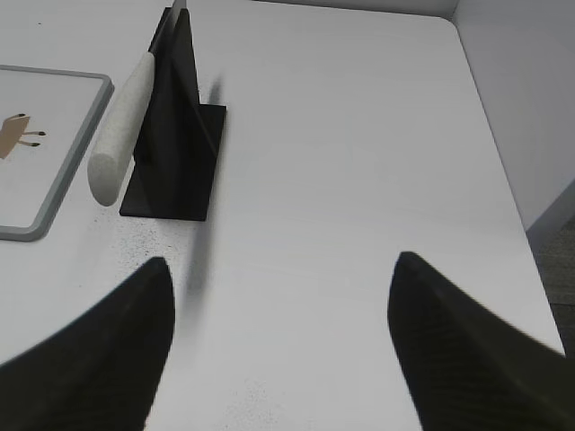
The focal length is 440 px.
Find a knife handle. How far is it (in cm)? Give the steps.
Location: (109, 162)
Edges: (105, 122), (139, 133)
Size in the image = sqrt((139 - 105)^2 + (133 - 122)^2) = 36 px
Actual size ≈ 2.2 cm
Distance from the camera = focal length * actual size / size in the image = 440 * 2.2 / 36 = 26.9 cm
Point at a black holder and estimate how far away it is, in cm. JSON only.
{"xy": [176, 150], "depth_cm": 40.0}
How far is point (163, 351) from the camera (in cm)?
10.9
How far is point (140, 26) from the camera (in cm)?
58.1
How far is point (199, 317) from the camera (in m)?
0.35
